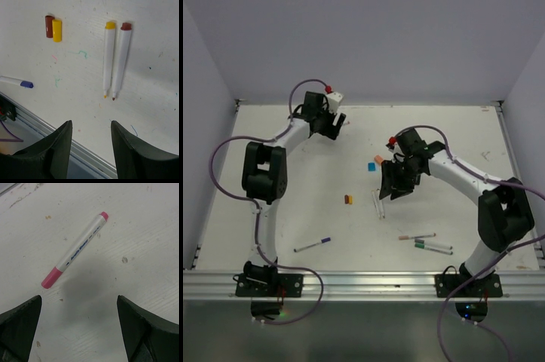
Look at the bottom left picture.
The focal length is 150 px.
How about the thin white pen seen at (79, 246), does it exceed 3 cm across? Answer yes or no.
No
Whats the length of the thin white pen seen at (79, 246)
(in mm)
123 mm
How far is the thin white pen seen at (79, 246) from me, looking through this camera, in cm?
18.3 cm
